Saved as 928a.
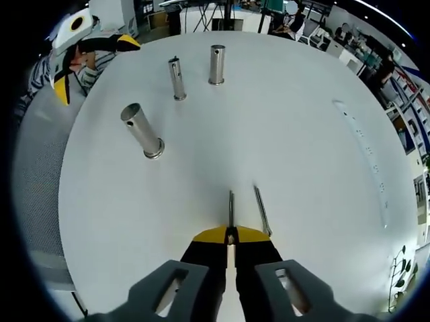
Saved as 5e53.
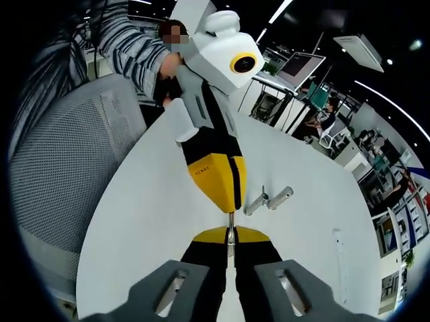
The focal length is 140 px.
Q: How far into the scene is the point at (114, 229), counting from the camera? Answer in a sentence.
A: Relative to the camera, the point at (114, 229) sits at a depth of 149 millimeters.
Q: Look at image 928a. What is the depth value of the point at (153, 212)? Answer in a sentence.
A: Along the camera's viewing axis, the point at (153, 212) is 124 millimeters out.
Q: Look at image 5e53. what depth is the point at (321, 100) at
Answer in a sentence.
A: In camera coordinates, the point at (321, 100) has a depth of 1337 millimeters.
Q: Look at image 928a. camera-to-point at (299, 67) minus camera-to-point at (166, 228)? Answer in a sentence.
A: Taking the point at (166, 228) as the reference, the point at (299, 67) is farther away by 147 millimeters.
